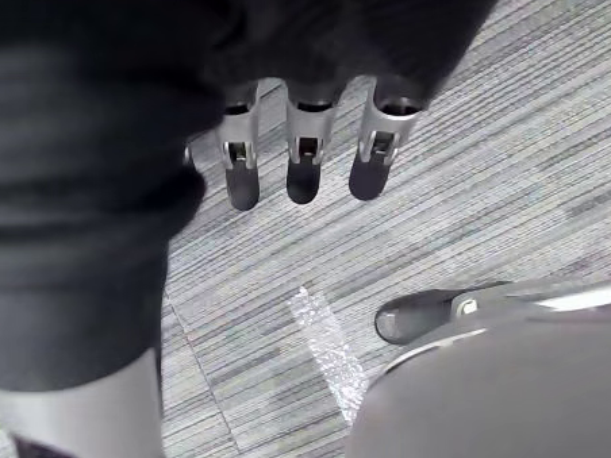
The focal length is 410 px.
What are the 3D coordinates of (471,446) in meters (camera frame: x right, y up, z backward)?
(0.067, -0.088, -0.163)

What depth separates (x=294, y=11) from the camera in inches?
2.71

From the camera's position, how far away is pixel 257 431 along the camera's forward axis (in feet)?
1.91

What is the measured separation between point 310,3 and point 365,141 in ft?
0.28

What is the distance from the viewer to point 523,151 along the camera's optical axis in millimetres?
543

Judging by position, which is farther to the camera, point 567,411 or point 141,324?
point 567,411

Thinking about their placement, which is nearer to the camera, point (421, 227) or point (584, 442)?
point (584, 442)

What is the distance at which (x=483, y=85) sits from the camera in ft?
1.83

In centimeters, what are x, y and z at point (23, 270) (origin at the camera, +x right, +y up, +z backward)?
(-3.6, -0.5, -4.9)

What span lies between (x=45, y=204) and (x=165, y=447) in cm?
68.9

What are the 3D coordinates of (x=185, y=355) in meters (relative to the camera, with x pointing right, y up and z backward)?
(-0.189, -0.200, -0.616)

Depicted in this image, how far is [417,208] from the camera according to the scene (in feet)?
1.84

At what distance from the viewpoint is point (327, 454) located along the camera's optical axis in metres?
0.56

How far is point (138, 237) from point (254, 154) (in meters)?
0.10

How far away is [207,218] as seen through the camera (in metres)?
0.63

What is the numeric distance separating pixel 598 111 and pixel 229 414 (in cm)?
64.1

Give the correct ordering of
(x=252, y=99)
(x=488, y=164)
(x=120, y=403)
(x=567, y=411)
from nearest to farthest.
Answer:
(x=120, y=403)
(x=252, y=99)
(x=567, y=411)
(x=488, y=164)

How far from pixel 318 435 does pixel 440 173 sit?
1.315 feet

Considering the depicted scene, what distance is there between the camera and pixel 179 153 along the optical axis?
0.06 meters

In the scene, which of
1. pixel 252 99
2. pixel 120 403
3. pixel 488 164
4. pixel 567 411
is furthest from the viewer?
pixel 488 164

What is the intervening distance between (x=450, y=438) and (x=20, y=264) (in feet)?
0.58

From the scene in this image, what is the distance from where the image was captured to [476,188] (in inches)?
21.62
